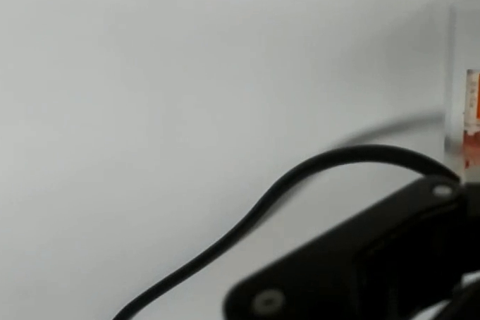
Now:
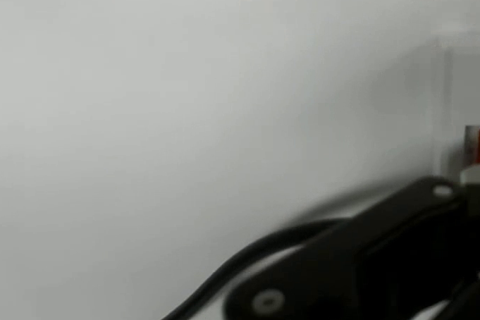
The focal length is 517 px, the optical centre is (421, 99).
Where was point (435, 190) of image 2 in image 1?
on the gripper
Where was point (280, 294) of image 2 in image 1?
on the gripper
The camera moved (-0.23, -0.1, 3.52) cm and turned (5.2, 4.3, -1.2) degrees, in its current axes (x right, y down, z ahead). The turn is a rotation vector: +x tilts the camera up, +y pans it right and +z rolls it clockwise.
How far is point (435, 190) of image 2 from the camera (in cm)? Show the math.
Same point in image 1: it moves with the camera, so can't triangulate
Estimated depth: about 11.9 cm
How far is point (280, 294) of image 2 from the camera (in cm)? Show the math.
Same point in image 1: it moves with the camera, so can't triangulate
Estimated depth: about 8.7 cm
